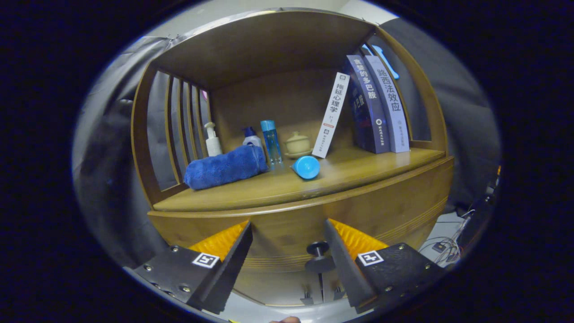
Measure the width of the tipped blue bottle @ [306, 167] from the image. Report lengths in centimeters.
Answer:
3.4 centimeters
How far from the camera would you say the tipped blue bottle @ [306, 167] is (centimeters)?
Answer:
18.5 centimeters
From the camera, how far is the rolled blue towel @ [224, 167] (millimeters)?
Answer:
248 millimeters
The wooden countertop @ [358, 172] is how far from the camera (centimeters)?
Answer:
17.5 centimeters
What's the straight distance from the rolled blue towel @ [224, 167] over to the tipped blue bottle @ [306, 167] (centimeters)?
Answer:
15.4 centimeters
